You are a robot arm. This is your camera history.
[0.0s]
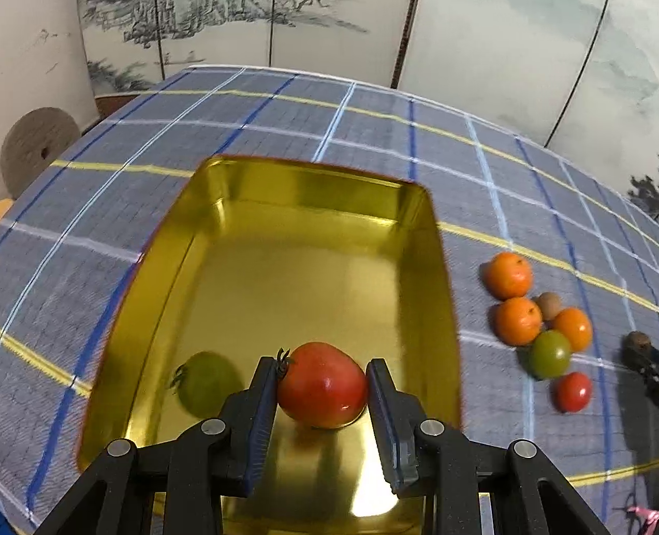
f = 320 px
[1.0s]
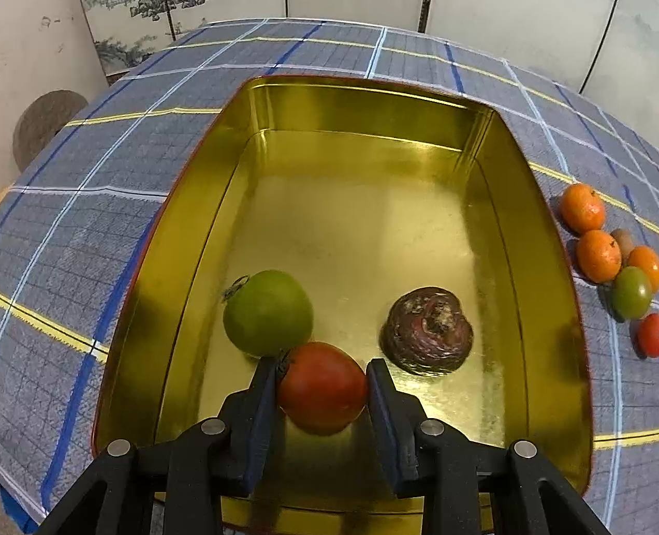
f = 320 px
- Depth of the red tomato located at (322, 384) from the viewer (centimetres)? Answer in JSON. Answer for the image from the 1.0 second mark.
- {"result_cm": 9.9}
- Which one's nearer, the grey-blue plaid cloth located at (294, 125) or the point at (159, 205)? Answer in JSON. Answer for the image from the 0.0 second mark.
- {"result": "point at (159, 205)"}
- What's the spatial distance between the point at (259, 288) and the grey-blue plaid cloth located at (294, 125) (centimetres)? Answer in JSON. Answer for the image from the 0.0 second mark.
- {"result_cm": 24.4}
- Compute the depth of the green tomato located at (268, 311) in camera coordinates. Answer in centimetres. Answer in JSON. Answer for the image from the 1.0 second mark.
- {"result_cm": 10.7}
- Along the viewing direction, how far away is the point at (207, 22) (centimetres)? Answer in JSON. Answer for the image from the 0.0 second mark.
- {"result_cm": 84.6}
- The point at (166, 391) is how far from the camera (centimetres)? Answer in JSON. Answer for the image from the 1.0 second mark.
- {"result_cm": 12.4}
